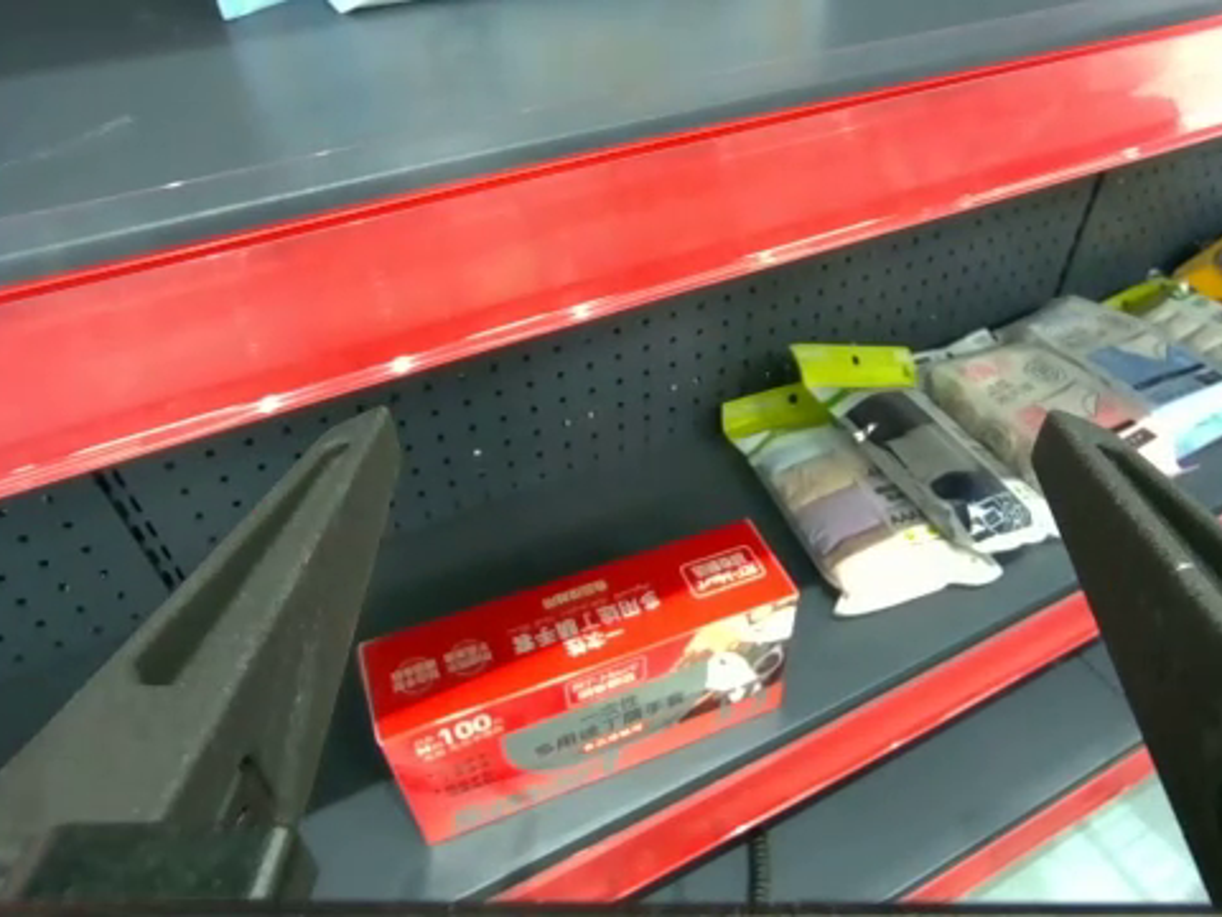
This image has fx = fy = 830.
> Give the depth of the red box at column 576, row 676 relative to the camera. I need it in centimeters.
approximately 44.1 centimeters
